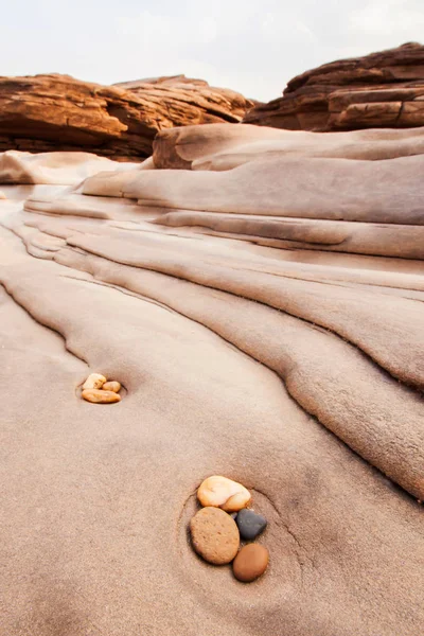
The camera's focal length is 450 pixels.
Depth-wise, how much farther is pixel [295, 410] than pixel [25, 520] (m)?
0.178 meters.

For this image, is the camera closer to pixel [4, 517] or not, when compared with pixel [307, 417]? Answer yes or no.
Yes.

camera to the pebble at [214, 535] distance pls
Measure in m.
0.448 meters.

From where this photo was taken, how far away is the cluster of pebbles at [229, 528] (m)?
0.456 meters.

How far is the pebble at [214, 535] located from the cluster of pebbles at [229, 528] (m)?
0.017 meters.

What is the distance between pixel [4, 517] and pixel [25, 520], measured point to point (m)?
0.022 meters.

